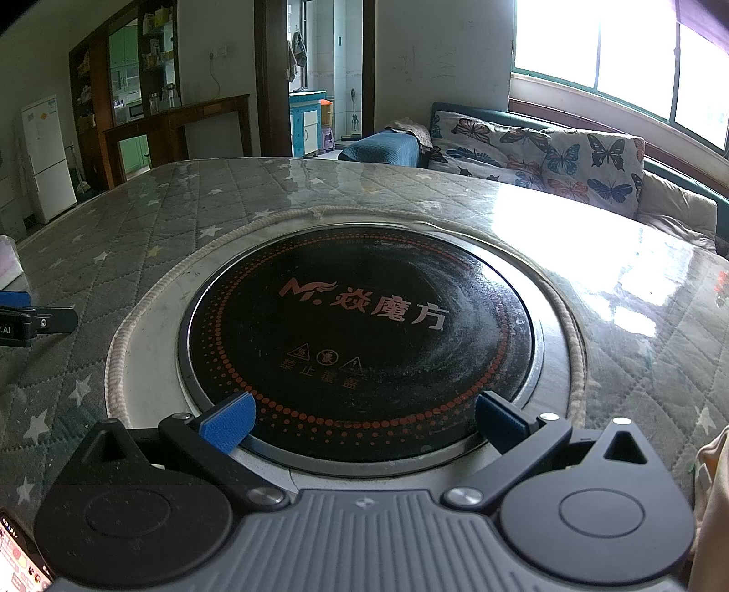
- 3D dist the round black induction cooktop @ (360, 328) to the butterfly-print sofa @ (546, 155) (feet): 5
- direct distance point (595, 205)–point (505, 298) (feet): 5
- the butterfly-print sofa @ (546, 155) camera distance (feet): 4
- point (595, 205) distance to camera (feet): 4
